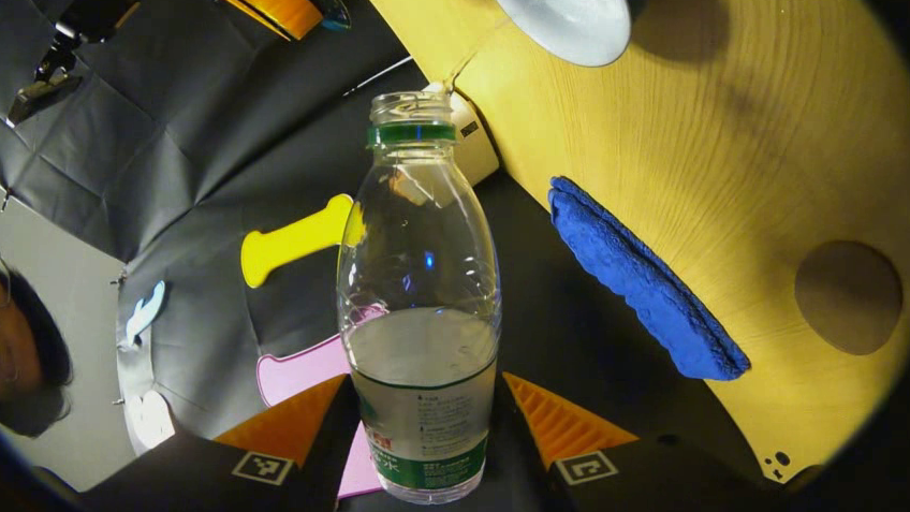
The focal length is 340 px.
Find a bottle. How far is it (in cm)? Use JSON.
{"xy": [419, 294], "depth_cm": 9.4}
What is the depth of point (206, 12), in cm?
55.2
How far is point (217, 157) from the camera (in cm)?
74.7
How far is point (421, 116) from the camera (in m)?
0.096
